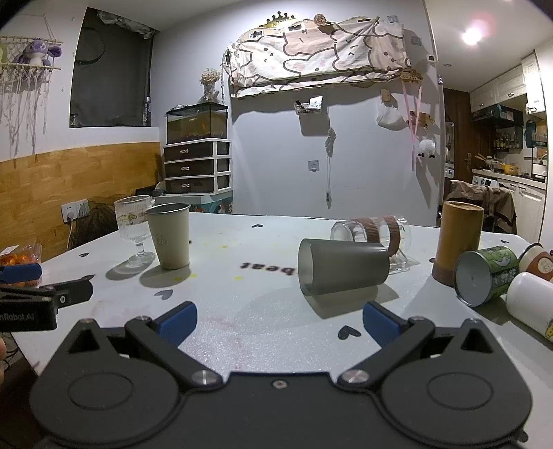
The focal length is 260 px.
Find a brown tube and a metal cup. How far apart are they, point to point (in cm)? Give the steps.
Brown tube: pixel (461, 219), depth ≈ 29.6 cm
Metal cup: pixel (329, 265), depth ≈ 29.8 cm
Offset across the image ≈ 20.7 cm
Depth offset = 29.8 − 29.6 = 0.2 cm
Total distance = √(offset across the image² + depth offset²) = √(20.7² + 0.2²) = 20.7 cm
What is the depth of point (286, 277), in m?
0.39
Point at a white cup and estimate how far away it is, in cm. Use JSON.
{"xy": [168, 220], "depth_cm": 37.7}
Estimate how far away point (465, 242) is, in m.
0.30
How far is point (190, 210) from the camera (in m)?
1.20
